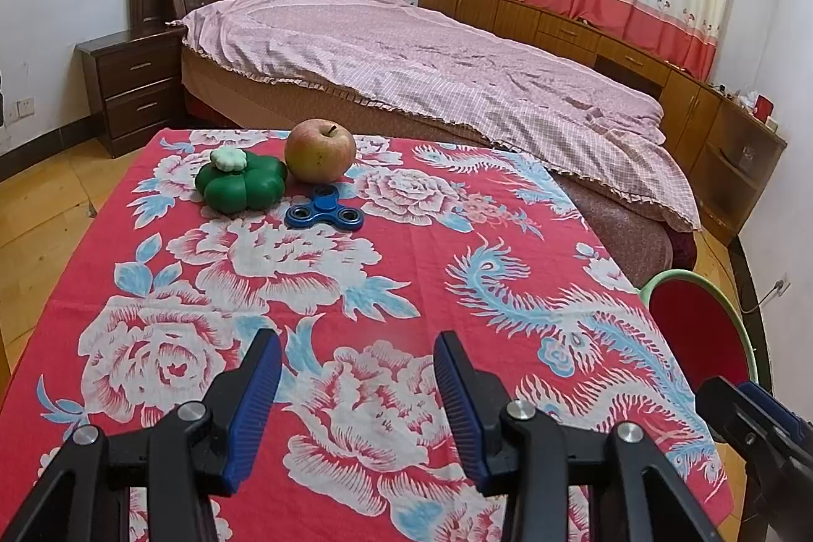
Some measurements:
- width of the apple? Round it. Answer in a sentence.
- Edge to edge, the apple spans 7 cm.
